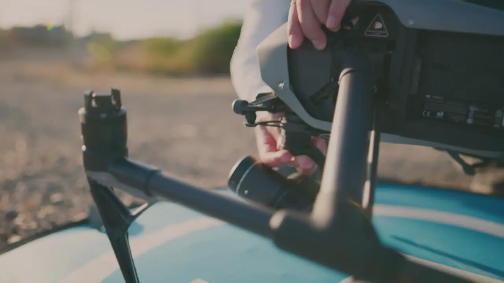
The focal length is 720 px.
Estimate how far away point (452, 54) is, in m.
0.804
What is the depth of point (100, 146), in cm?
88.1
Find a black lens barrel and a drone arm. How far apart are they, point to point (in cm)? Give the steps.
Black lens barrel: pixel (268, 186), depth ~ 90.2 cm
Drone arm: pixel (191, 196), depth ~ 77.3 cm
Difference across the image ~ 8.5 cm
Depth difference = 90.2 - 77.3 = 12.9 cm
Straight-line distance = sqrt(difference across the image**2 + depth difference**2) = sqrt(8.5**2 + 12.9**2) = 15.4 cm
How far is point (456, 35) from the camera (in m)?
0.797
